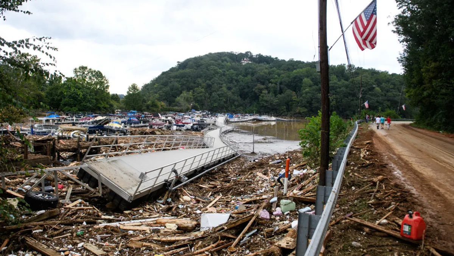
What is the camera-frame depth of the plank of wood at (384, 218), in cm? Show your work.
Edges: (375, 224), (393, 211)
True span parallel to the image plane ≈ 43.7 cm
Apparent span = √((393 - 375)² + (224 - 211)²) = 22 px
Focal length ≈ 250 px
Distance = focal length · true span / apparent span = 250 · 43.7 / 22 = 496.6 cm
